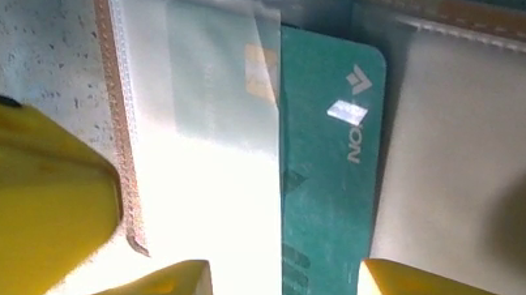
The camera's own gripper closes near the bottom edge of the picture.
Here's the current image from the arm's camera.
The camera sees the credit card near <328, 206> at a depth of 104 mm.
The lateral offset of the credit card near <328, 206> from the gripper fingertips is 9 mm to the right.
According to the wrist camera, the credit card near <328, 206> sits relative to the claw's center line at 6 mm up.
